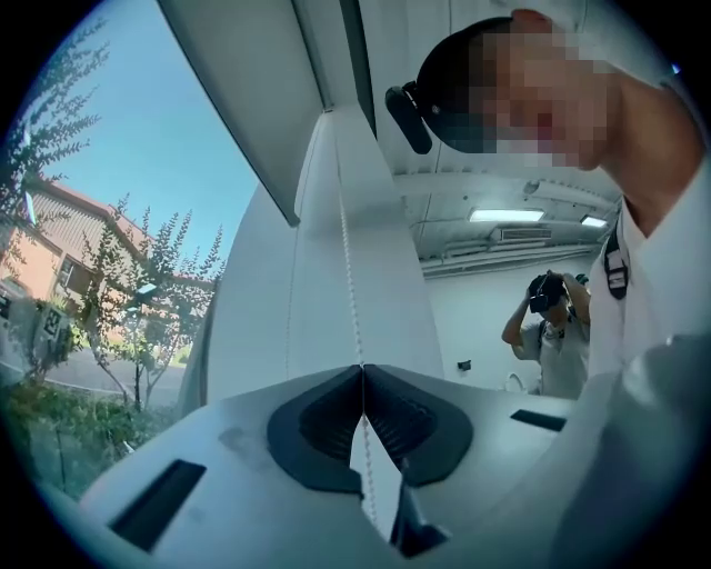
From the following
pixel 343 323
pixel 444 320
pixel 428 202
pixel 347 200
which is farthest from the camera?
pixel 444 320

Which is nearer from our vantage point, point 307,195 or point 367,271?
point 367,271

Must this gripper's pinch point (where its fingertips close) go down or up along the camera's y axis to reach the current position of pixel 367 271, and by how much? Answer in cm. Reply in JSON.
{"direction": "up", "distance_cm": 7.3}

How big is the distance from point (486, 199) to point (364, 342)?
233.5 centimetres

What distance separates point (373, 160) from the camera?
0.353 metres

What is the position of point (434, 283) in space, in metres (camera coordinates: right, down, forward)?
(1.314, -0.019, 2.670)

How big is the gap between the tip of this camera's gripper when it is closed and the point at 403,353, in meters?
0.099

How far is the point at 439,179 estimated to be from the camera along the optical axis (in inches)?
53.33

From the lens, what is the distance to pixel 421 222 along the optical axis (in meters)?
1.992

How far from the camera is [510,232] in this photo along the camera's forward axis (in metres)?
1.955

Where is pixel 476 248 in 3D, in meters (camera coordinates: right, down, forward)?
(1.875, -0.578, 2.288)

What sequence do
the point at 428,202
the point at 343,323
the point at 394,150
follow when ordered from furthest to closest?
the point at 428,202
the point at 394,150
the point at 343,323

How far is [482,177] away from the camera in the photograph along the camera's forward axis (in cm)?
131.8

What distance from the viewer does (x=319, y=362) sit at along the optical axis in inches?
8.05

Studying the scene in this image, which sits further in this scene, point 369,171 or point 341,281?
point 369,171

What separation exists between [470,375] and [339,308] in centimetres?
267.3

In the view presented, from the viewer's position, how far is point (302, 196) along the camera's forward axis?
0.330 meters

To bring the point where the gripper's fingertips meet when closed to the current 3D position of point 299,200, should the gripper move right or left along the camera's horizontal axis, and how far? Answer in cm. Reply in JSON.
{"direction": "left", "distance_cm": 12.7}

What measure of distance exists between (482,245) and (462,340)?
1.526m

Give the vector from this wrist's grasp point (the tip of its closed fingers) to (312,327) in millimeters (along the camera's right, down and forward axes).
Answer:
(-68, 5, 114)

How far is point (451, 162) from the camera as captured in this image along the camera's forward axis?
1.234 metres

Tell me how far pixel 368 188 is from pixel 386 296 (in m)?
0.229

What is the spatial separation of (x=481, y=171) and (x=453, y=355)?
7.652 feet

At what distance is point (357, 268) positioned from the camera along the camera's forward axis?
243 millimetres

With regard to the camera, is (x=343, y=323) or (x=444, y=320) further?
(x=444, y=320)

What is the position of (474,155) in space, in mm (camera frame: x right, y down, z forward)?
(1094, -1206, 1130)

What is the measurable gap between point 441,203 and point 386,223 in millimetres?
1900
